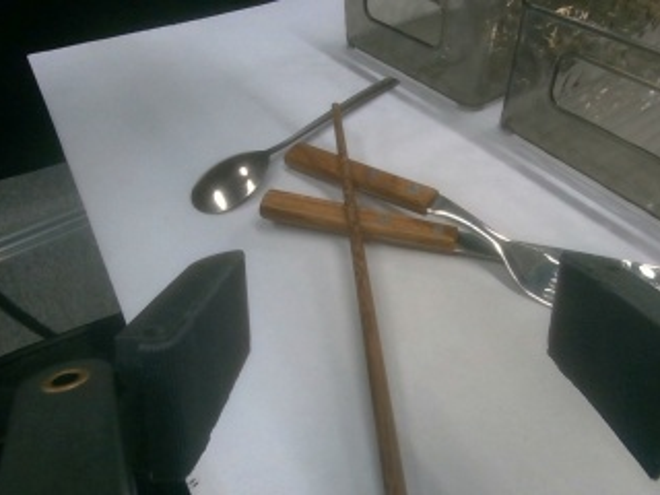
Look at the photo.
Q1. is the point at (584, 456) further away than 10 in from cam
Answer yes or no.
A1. no

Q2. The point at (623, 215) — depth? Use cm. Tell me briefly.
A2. The range from the camera to the point at (623, 215) is 22.4 cm.

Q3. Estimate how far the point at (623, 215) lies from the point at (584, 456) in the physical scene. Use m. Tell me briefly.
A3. The point at (584, 456) and the point at (623, 215) sit about 0.135 m from each other.

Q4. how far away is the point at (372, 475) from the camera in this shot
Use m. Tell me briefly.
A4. In camera coordinates, the point at (372, 475) has a depth of 0.149 m.

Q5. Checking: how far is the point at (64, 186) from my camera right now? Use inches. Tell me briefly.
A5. The distance between the lens and the point at (64, 186) is 53.3 in.

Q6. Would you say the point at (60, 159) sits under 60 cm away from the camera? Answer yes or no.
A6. no

